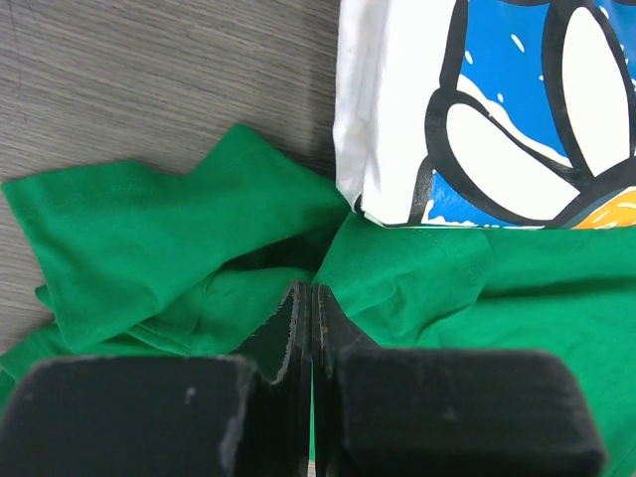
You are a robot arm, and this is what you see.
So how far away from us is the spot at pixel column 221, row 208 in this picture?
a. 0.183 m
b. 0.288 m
a
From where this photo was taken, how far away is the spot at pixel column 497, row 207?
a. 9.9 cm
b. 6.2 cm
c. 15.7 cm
c
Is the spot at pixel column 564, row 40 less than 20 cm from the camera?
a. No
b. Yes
b
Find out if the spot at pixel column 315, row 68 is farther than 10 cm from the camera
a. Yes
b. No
a
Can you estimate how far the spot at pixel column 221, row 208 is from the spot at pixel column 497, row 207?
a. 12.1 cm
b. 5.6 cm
a
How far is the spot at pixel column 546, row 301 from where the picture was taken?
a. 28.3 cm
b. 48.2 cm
a
